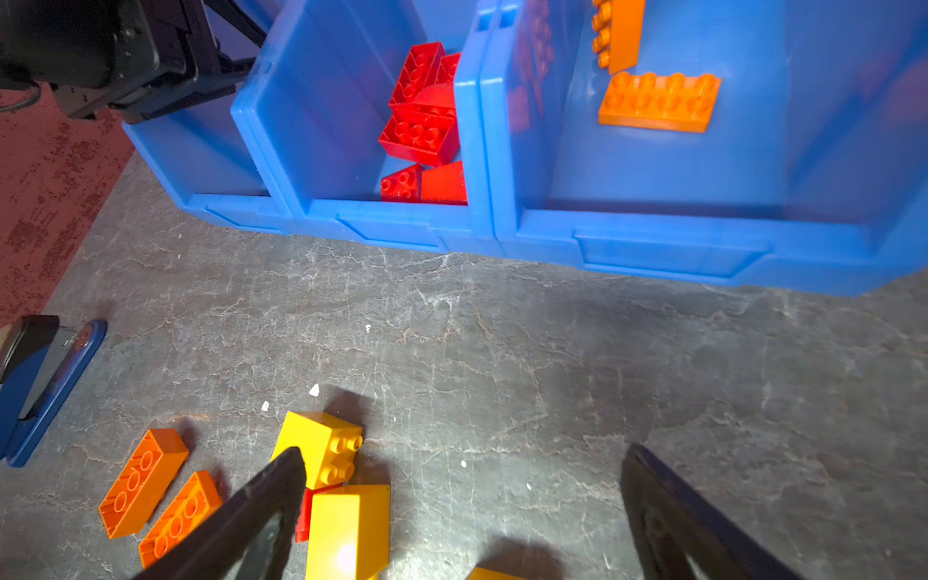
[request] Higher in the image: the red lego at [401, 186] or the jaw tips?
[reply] In the image, the red lego at [401, 186] appears higher than the jaw tips.
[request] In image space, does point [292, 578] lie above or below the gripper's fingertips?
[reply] In the picture, point [292, 578] is below the gripper's fingertips.
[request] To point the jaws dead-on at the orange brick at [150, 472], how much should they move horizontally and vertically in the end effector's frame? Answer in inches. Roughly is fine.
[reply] The sideways and vertical offset from the gripper's axis to the orange brick at [150, 472] is 9 in to the left and 6 in down.
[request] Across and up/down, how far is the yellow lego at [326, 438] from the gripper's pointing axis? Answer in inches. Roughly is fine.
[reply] The alignment correction needed for the yellow lego at [326, 438] in gripper coordinates is 3 in to the left and 3 in down.
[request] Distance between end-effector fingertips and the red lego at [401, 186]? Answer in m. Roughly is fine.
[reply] The red lego at [401, 186] lies roughly 0.21 m from the fingertips.
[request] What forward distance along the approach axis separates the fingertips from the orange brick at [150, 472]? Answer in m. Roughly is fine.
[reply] In the gripper's forward direction, the gap from the tips to the orange brick at [150, 472] measures 0.10 m.
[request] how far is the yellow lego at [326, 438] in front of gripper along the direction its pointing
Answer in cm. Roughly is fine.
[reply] The yellow lego at [326, 438] lies ahead of the gripper tips, along the gripper axis, by 7 cm.
